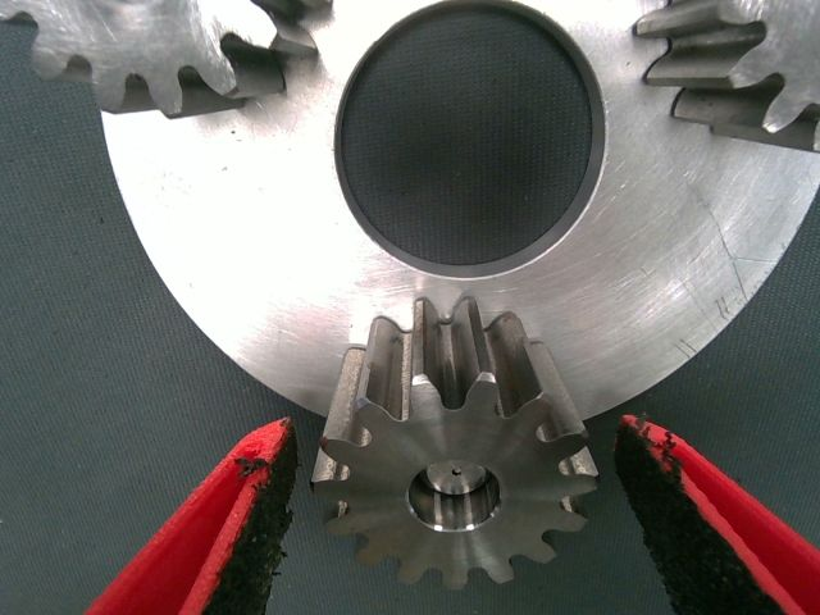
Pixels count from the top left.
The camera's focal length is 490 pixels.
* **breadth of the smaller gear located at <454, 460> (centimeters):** 4.6
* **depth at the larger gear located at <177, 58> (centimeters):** 6.1
